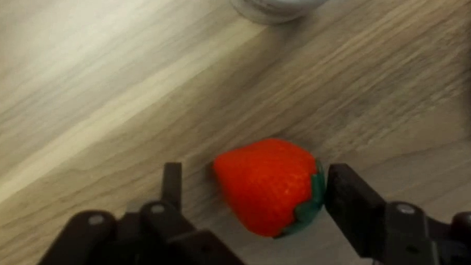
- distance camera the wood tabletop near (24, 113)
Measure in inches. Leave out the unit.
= 7.7
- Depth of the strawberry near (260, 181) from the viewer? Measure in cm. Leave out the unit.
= 15.3
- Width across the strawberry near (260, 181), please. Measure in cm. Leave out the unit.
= 4.3
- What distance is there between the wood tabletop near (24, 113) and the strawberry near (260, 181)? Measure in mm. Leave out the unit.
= 124
